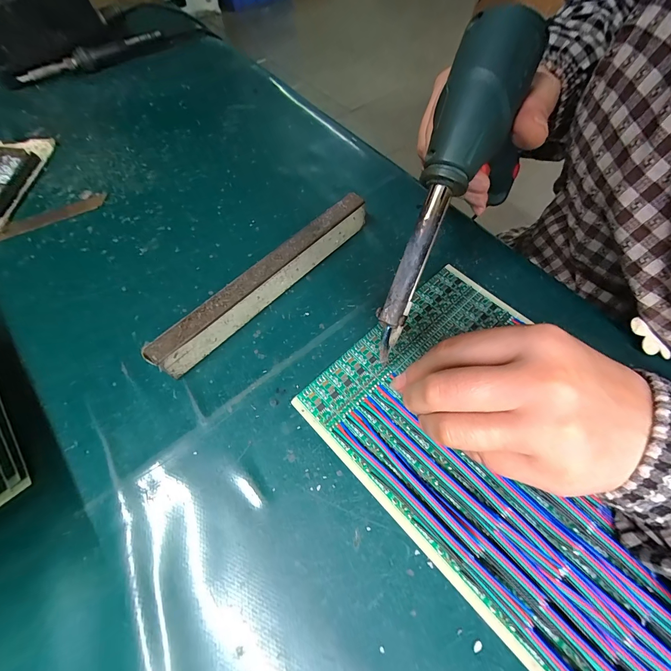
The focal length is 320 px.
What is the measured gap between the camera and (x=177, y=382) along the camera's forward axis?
22.3cm

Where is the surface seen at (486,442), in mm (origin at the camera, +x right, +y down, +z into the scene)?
(66, 47, 140)

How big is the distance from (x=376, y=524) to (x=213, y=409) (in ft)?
0.403

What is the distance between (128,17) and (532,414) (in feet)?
2.205

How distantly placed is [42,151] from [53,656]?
0.436m

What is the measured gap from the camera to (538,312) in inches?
9.46

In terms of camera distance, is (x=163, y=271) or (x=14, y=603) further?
(x=163, y=271)

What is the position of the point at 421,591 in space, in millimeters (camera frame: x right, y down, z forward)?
(44, 132, 166)

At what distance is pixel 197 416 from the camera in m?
0.211

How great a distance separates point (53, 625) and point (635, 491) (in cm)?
28.1

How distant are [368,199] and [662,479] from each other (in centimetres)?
27.4

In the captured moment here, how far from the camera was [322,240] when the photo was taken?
0.252 meters

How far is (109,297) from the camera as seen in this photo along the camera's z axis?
25.8 cm

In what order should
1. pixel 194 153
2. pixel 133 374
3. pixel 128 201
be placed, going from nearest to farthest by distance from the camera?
pixel 133 374, pixel 128 201, pixel 194 153

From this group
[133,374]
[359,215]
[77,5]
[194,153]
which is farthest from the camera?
[77,5]

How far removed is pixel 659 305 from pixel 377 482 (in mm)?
208

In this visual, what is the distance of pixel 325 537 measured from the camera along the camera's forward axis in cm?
17.8

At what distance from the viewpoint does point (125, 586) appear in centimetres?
17.0

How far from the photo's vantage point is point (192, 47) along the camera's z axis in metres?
0.453

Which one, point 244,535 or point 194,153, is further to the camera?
point 194,153

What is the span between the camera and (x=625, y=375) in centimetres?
14.9

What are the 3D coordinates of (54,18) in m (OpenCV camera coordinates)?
(-0.334, -0.377, 0.382)

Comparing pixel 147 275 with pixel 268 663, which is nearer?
pixel 268 663
